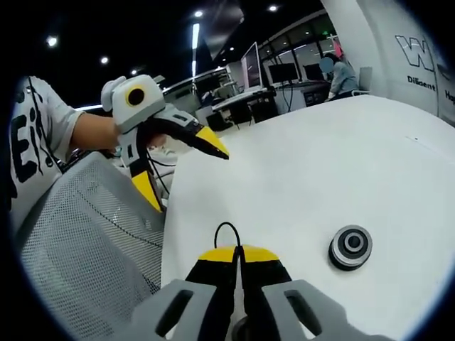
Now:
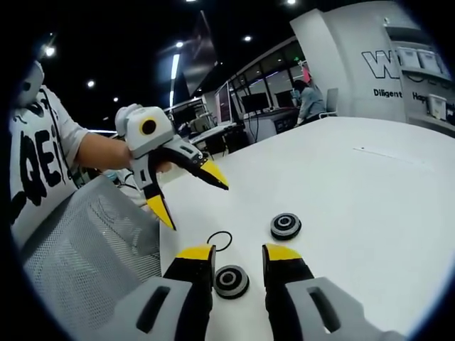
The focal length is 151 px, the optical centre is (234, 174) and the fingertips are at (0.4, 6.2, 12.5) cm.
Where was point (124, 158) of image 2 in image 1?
[114, 135]
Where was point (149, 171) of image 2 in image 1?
[137, 146]
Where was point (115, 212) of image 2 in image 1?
[106, 195]
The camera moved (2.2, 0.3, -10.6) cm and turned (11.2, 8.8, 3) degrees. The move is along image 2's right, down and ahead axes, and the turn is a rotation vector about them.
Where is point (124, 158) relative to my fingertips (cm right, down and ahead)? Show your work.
Match in image 1: (114, 135)
Lens distortion: too large to triangulate
Estimated depth ≈ 22.9 cm
Right of the camera ≈ -21.0 cm
Down from the camera ≈ -3.0 cm
Offset = (right, down, depth) − fingertips = (-21.0, -3.0, 22.9) − (0.4, 6.2, 12.5) = (-21.4, -9.2, 10.4) cm
Between the fingers? no
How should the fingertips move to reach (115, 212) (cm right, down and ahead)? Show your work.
Match in image 1: (106, 195)
Lens distortion: too large to triangulate
Estimated depth ≈ 22.4 cm
Right of the camera ≈ -23.9 cm
Down from the camera ≈ 7.7 cm
Offset = (right, down, depth) − fingertips = (-23.9, 7.7, 22.4) − (0.4, 6.2, 12.5) = (-24.3, 1.5, 9.9) cm
Between the fingers? no
